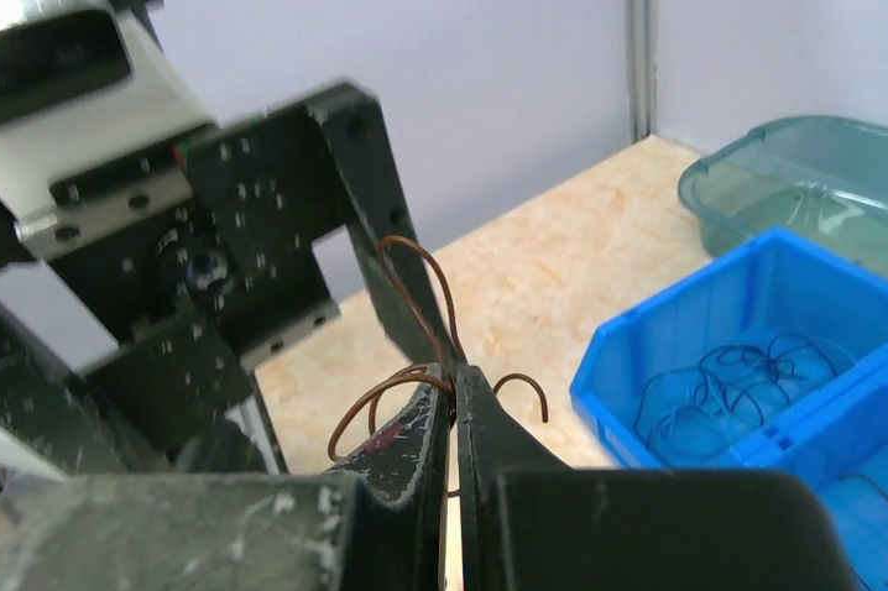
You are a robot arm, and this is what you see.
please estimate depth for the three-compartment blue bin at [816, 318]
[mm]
Roughly 472 mm.
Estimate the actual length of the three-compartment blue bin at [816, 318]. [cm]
Roughly 25.1 cm.
